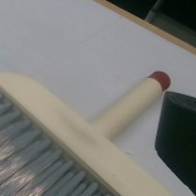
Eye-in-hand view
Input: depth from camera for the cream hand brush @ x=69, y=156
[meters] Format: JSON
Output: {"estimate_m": 0.168}
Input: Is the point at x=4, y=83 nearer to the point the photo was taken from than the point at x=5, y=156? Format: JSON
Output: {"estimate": false}
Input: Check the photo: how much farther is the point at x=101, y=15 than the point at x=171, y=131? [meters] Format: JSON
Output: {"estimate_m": 0.331}
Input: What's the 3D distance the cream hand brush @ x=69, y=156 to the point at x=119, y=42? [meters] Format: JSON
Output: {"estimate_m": 0.244}
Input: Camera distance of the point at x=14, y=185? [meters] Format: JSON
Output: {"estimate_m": 0.142}
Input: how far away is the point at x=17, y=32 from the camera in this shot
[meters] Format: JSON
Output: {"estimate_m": 0.293}
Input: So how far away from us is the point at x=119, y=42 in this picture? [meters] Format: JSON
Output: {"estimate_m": 0.381}
